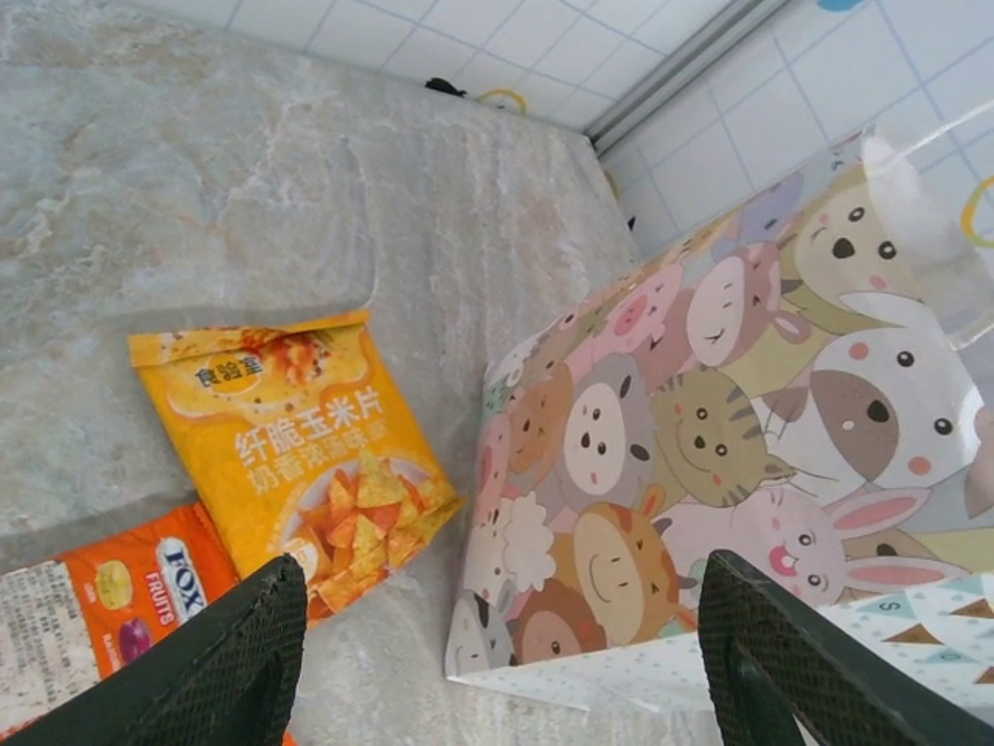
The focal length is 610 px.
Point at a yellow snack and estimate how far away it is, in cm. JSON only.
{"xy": [295, 443], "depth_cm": 29.7}
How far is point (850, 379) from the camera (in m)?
0.19
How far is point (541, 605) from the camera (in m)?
0.28
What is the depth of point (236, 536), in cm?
26.2
